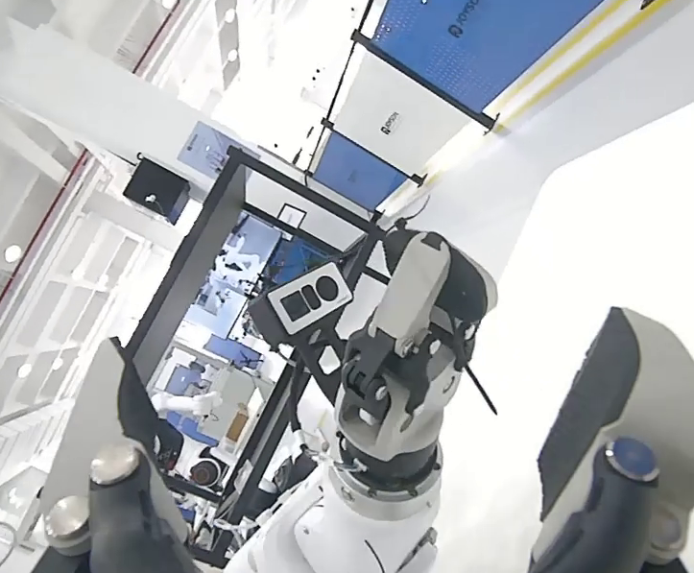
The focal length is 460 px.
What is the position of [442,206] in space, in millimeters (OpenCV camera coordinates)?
(654, -509, 3108)

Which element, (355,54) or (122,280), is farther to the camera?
(122,280)

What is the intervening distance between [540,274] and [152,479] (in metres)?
0.548

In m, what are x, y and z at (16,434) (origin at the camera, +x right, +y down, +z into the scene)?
(-3.032, 1.382, 4.307)

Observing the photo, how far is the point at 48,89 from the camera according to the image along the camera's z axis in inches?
102.94

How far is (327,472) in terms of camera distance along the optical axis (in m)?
0.302

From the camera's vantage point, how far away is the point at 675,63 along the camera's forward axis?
1498mm

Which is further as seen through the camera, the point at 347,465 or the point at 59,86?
the point at 59,86

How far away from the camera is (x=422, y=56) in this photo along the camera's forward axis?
270.8 centimetres

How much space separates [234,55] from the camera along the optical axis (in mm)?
4704

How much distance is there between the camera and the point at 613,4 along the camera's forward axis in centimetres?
198.1

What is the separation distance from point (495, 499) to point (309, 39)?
4943 millimetres

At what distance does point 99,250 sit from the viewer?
15.595 feet

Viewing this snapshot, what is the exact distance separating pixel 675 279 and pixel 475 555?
0.309 meters

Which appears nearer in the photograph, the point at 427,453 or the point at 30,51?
the point at 427,453

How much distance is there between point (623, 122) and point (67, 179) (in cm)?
420.3

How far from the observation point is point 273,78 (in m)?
4.699

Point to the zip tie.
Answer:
(481, 389)
